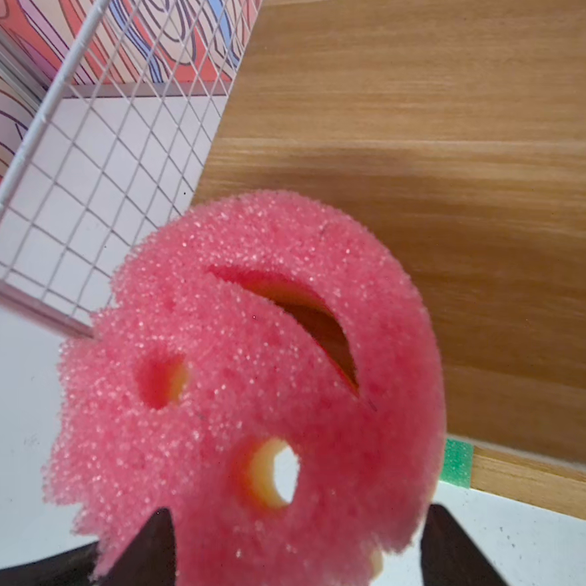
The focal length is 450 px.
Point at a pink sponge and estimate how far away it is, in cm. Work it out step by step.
Location: (203, 378)
Edge pixels: (115, 301), (407, 543)
Size in pixels = √((407 - 115)² + (543 - 301)²) = 379 px
Actual size ≈ 9.9 cm
Distance = focal length × actual size / size in pixels = 450 × 9.9 / 379 = 11.8 cm
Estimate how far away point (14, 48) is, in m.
0.633
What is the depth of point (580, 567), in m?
0.302
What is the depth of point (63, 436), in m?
0.125
